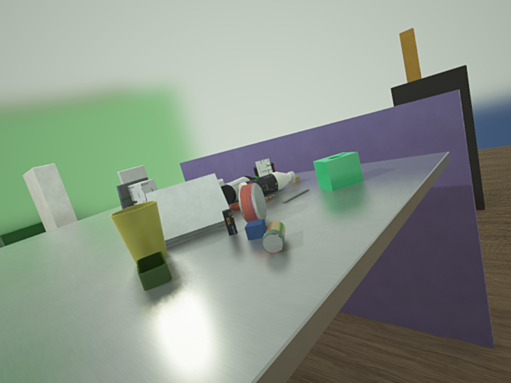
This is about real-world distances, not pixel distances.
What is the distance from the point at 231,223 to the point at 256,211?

58 millimeters

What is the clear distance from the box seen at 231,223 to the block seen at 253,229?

41 millimeters

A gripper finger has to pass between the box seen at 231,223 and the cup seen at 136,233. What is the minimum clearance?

122 millimeters

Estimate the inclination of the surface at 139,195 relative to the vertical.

0°

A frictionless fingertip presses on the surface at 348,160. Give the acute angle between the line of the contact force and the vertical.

90°

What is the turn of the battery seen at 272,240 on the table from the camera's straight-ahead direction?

11°

